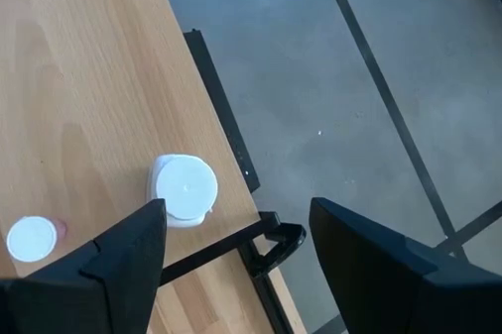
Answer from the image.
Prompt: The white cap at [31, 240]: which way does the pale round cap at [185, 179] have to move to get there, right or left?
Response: left

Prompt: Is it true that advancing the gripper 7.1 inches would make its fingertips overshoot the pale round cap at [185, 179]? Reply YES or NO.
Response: YES.

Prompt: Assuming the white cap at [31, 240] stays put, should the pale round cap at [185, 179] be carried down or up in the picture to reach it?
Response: down

